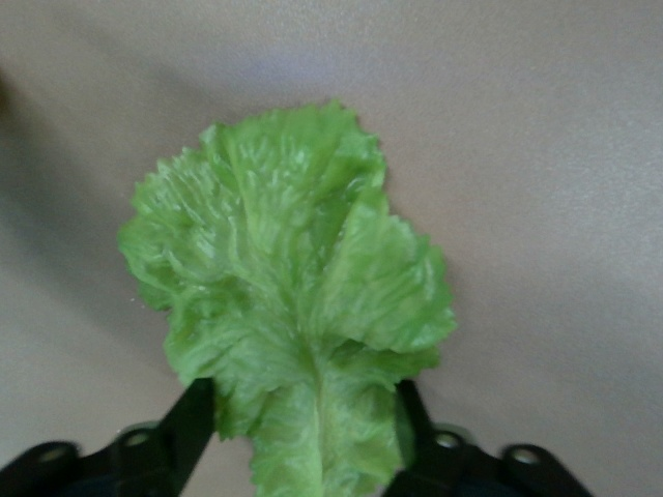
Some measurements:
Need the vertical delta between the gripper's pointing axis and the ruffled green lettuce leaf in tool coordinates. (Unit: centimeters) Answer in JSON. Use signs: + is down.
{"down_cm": -4.9}

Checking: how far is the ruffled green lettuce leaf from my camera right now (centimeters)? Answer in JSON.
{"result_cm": 12.8}

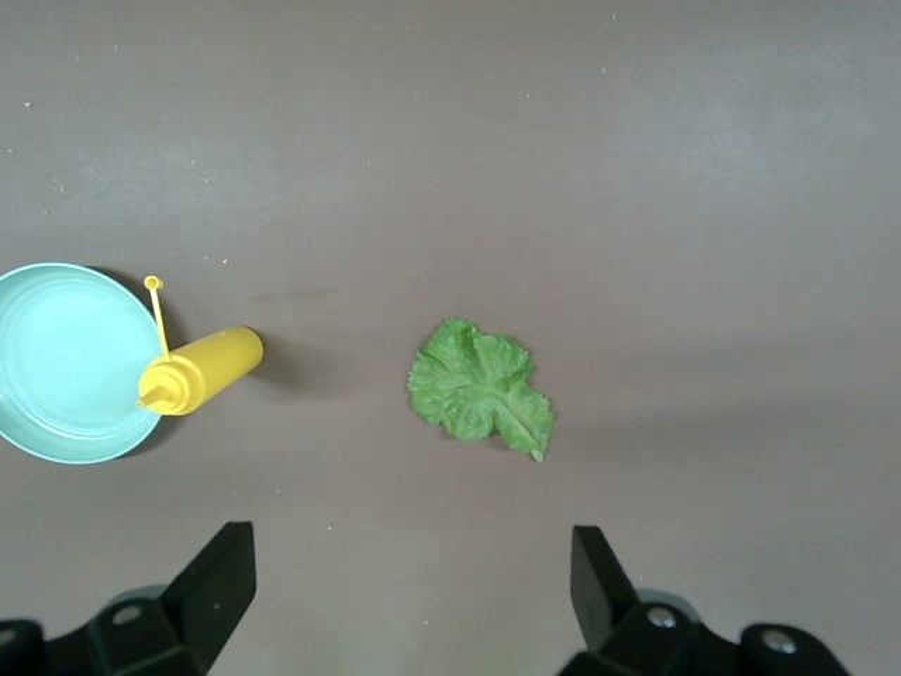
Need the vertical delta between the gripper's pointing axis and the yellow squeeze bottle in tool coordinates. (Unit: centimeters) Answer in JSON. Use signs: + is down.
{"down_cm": -0.3}

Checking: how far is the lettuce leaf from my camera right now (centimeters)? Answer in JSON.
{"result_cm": 53.8}

